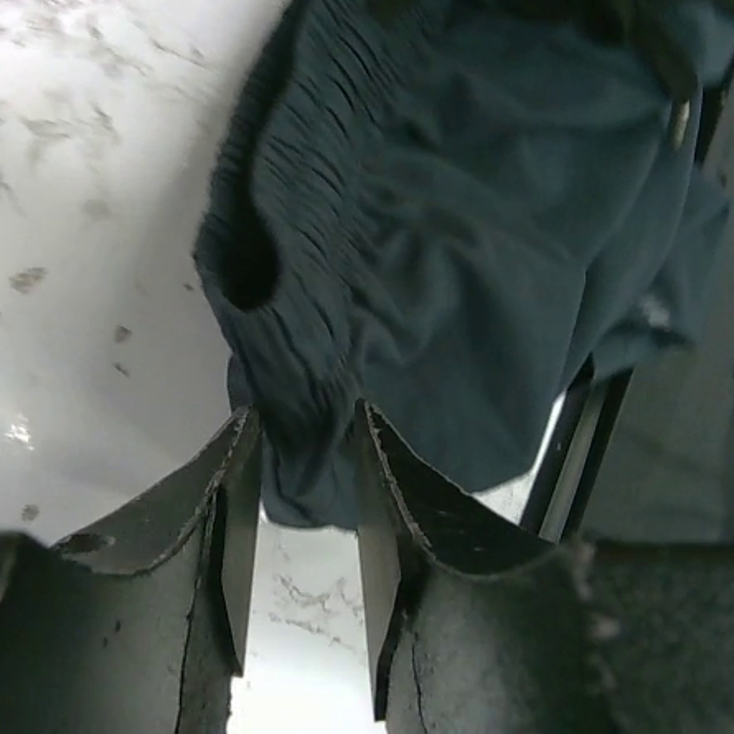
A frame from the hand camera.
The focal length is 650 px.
Query: Point to the gathered fabric.
Result: 469,190
